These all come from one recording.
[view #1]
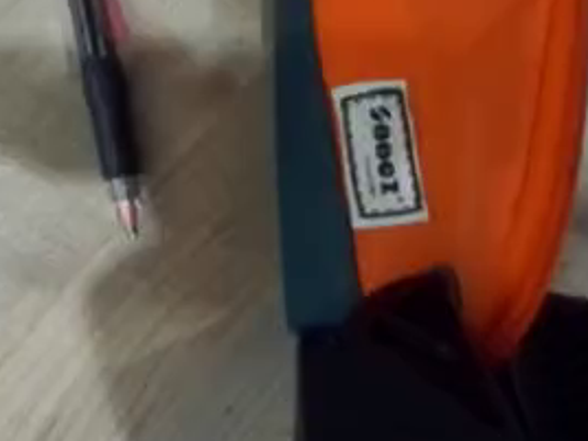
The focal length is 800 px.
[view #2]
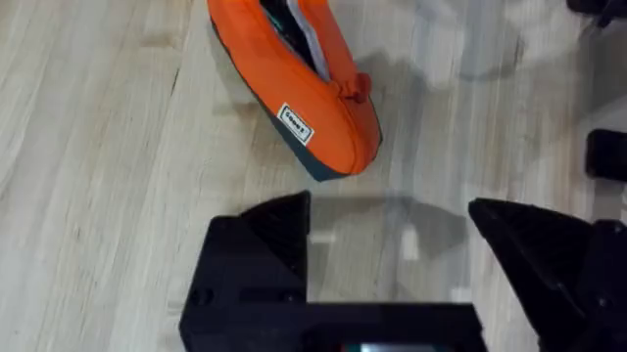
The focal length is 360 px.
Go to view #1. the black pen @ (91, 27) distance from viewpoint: 0.22 meters
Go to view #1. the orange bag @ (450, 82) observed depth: 0.18 meters
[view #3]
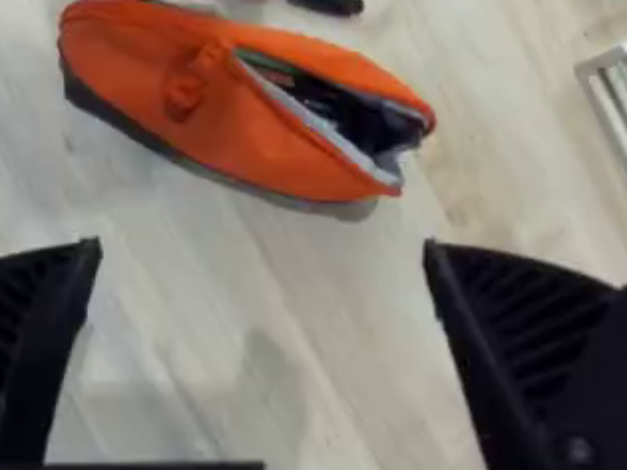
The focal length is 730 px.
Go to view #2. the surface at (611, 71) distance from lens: 0.35 meters
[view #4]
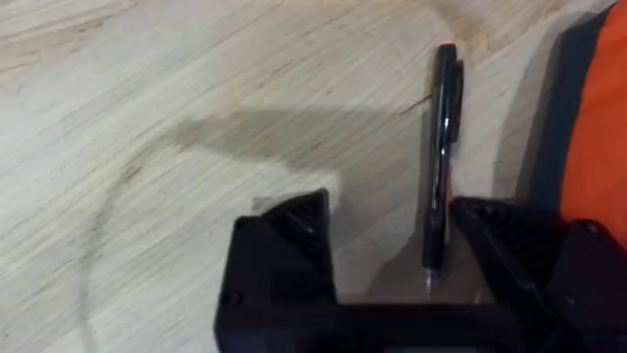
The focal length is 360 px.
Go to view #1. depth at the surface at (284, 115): 0.21 meters
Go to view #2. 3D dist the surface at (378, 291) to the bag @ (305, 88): 0.19 meters
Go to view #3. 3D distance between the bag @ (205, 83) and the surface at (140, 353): 0.17 meters
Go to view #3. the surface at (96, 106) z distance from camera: 0.45 meters
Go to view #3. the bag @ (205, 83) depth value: 0.40 meters
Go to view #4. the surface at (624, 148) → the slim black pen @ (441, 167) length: 0.08 meters
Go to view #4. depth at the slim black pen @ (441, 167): 0.20 meters
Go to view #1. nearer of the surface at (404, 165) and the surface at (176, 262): the surface at (404, 165)
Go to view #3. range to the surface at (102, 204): 0.45 meters
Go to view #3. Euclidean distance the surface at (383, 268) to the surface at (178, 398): 0.17 meters
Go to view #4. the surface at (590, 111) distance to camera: 0.17 meters
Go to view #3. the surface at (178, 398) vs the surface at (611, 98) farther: the surface at (611, 98)
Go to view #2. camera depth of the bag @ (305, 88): 0.27 meters
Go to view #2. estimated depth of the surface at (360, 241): 0.33 meters
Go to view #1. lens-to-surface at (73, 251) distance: 0.23 meters
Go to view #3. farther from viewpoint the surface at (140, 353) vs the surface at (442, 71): the surface at (442, 71)
